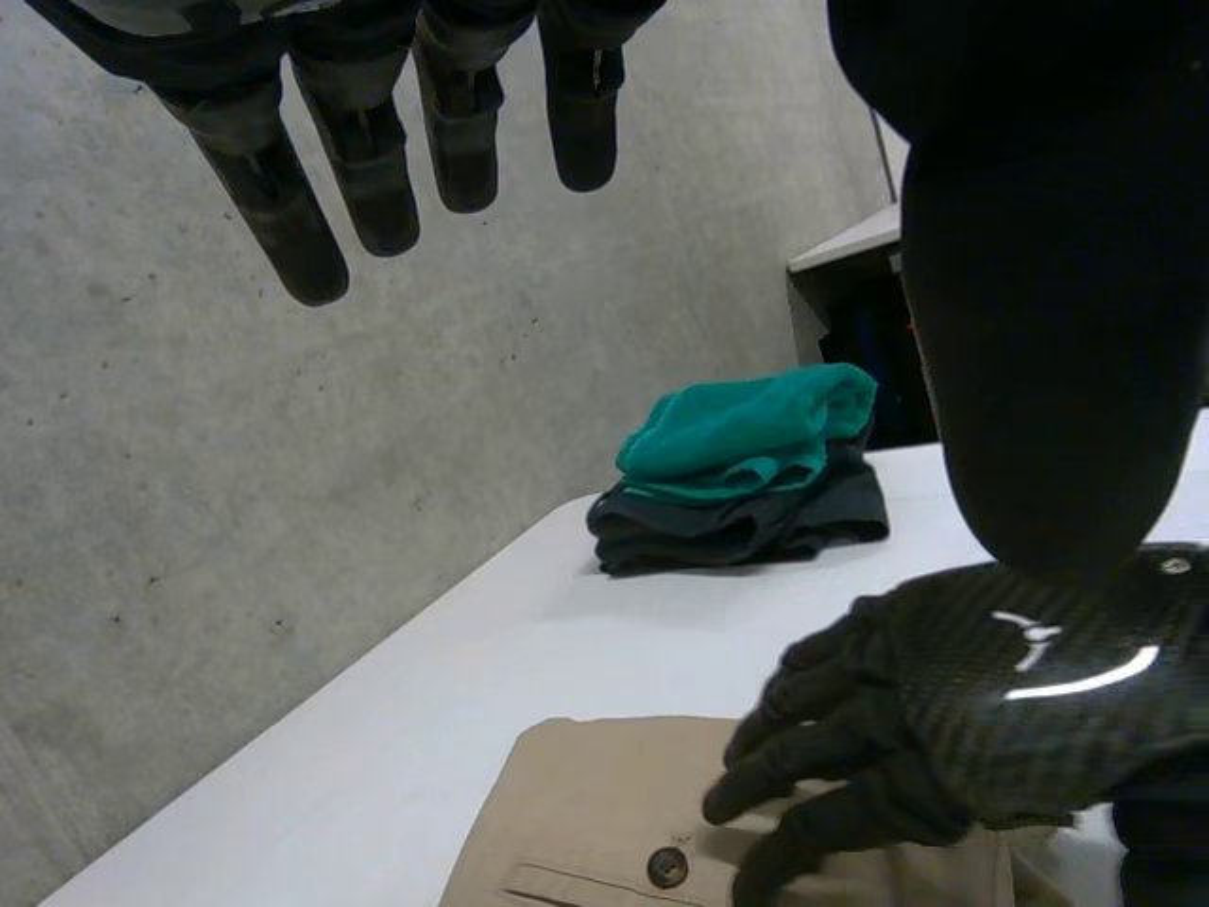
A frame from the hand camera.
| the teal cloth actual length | 23cm |
